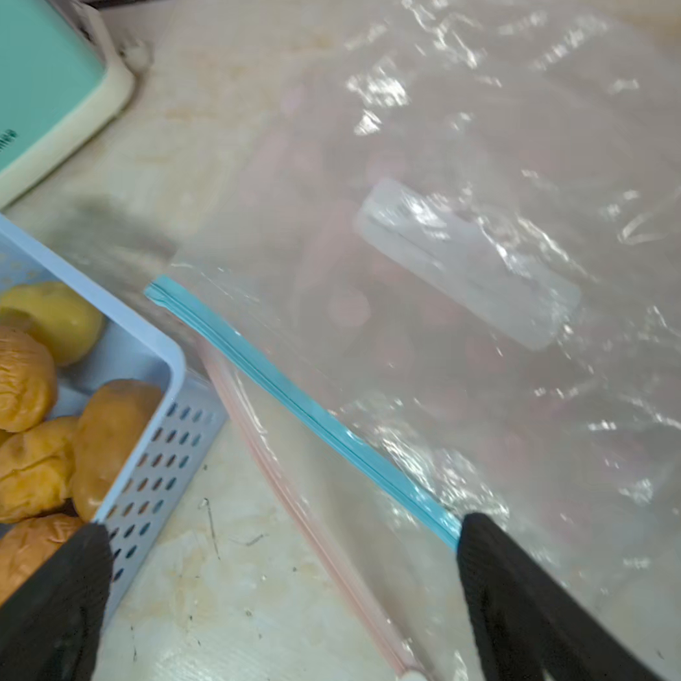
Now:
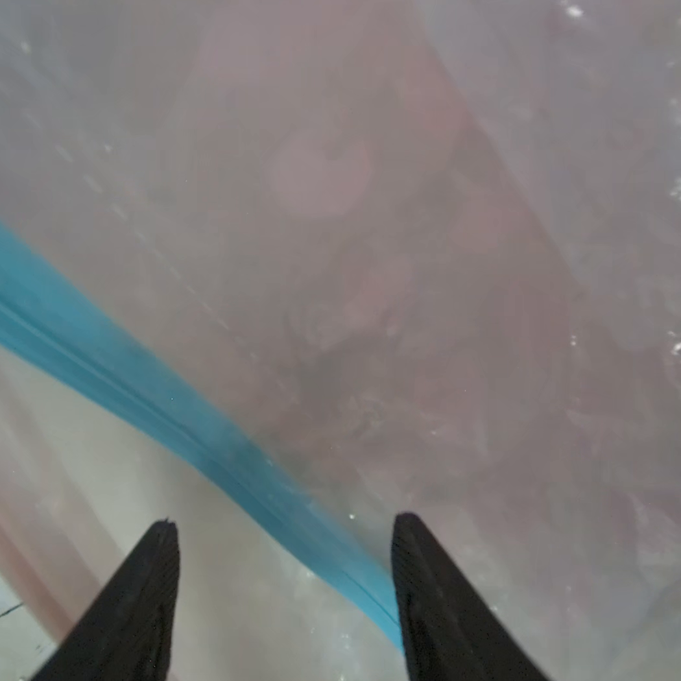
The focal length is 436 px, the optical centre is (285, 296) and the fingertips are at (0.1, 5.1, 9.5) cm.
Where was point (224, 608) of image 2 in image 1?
[354, 534]
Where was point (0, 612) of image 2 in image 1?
[252, 540]
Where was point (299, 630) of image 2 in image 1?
[399, 553]
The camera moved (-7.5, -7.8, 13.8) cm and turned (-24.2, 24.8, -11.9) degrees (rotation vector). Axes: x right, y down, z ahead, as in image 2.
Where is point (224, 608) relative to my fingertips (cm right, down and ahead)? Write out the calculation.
In image 1: (354, 534)
Lens distortion: small
With the camera's turn undone = (354, 534) rotated by (24.2, -24.8, 11.9) degrees = (134, 323)
Parallax in y = 323 - 608 = -285 px
Pixels from centre = 323 - 296 = 27 px
Depth = (focal length * move down - pixels from centre * move ahead) / parallax = (436 * (-7.8) - 27 * 13.8) / (-285) = (-3400.8 - 372.6) / (-285) = -3773.4 / (-285) = 13.2 cm
Right of the camera ≈ -1.8 cm
Down from the camera ≈ 8.8 cm
From the fingertips = (right, down, depth) - fingertips = (-1.8, 8.8, 13.2) - (0.1, 5.1, 9.5) = (-1.9, 3.7, 3.7) cm
Between the fingers? no
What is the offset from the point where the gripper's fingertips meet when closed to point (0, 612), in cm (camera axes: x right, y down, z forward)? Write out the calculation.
In image 1: (252, 540)
Lens distortion: small
With the camera's turn undone = (252, 540) rotated by (24.2, -24.8, 11.9) degrees = (25, 320)
Parallax in y = 320 - 612 = -292 px
Pixels from centre = 320 - 296 = 24 px
Depth = (focal length * move down - pixels from centre * move ahead) / parallax = (436 * (-7.8) - 24 * 13.8) / (-292) = (-3400.8 - 331.2) / (-292) = -3732 / (-292) = 12.8 cm
Right of the camera ≈ -8.4 cm
Down from the camera ≈ 8.7 cm
From the fingertips = (right, down, depth) - fingertips = (-8.4, 8.7, 12.8) - (0.1, 5.1, 9.5) = (-8.5, 3.6, 3.3) cm
Between the fingers? no
